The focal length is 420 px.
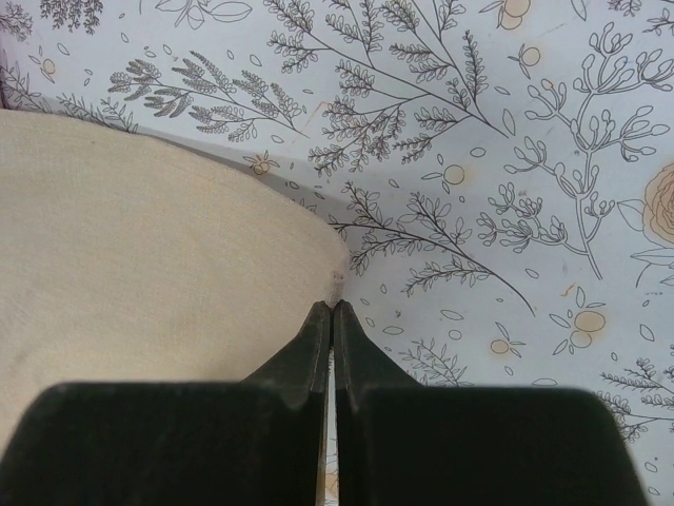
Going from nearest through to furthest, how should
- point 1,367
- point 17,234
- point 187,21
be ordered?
1. point 187,21
2. point 17,234
3. point 1,367

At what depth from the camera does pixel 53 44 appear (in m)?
0.22

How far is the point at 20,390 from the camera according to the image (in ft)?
1.03

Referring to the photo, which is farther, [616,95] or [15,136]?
[15,136]

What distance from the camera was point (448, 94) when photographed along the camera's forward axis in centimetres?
17.7

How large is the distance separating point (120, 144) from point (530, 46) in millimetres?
204

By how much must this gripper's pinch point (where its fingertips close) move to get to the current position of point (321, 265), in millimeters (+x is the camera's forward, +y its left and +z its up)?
(62, 7, 15)

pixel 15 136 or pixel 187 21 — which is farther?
pixel 15 136

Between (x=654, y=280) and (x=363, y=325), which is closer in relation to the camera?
(x=654, y=280)

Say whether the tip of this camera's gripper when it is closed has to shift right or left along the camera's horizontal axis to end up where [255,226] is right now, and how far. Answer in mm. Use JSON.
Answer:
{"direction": "left", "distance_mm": 41}

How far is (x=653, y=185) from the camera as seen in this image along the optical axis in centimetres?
16.8

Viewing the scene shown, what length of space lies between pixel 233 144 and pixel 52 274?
0.16 metres

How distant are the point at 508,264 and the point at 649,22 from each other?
0.345 feet

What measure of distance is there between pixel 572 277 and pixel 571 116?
0.07 metres

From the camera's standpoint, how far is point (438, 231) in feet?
0.65

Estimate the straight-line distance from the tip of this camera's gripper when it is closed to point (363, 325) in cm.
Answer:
7.8

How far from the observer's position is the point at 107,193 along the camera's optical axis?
0.23m

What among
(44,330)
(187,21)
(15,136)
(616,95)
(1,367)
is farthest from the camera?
(1,367)

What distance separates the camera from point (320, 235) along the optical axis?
0.21 meters

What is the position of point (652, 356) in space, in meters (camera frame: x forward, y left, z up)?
(0.190, -0.146, -0.046)

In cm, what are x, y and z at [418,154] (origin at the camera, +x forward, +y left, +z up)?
(18.8, -3.7, 4.7)

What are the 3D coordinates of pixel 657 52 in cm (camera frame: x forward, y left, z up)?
(15.4, -12.0, 7.7)

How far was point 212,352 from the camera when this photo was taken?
0.830 feet

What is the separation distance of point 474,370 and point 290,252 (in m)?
0.11

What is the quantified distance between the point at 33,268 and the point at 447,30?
286 mm

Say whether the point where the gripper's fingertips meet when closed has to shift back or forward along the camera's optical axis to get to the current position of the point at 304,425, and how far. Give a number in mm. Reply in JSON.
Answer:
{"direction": "back", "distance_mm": 103}

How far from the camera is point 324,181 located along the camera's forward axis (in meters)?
0.20
